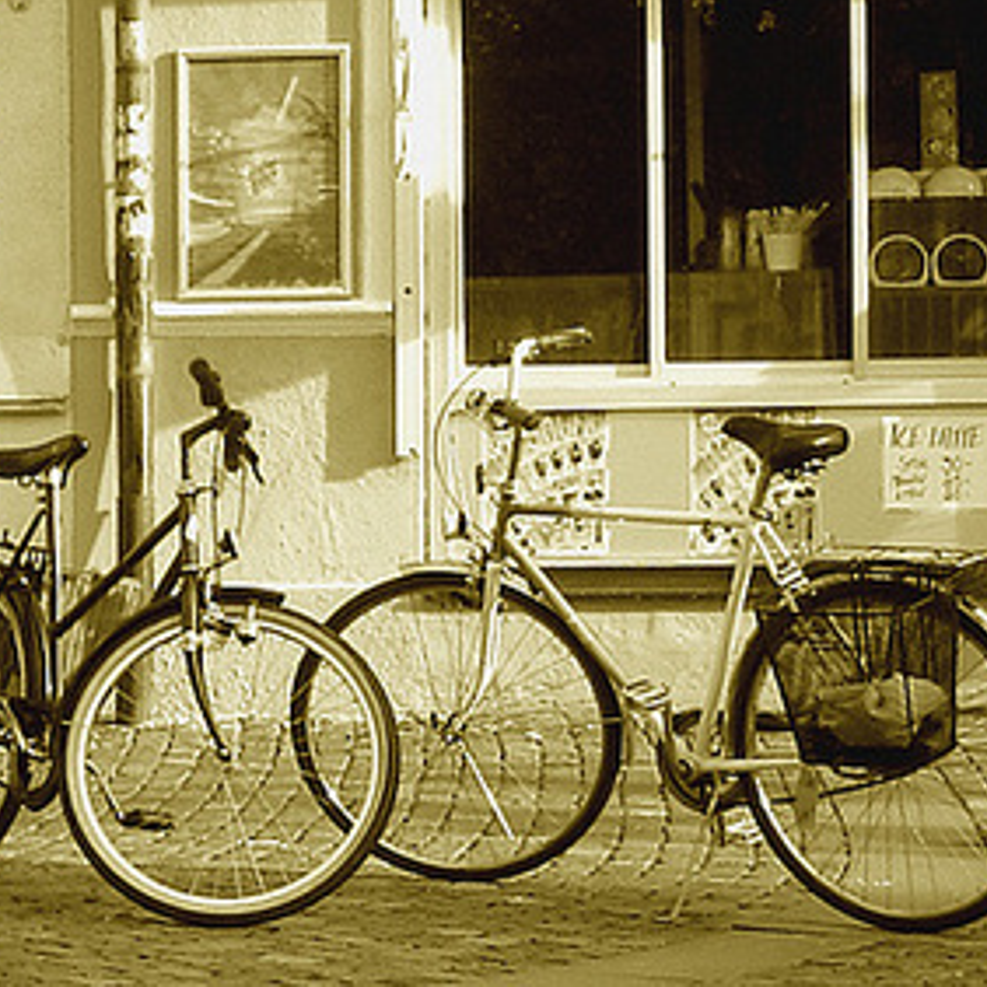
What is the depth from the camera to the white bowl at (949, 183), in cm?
1005.5
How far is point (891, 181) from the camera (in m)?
10.070
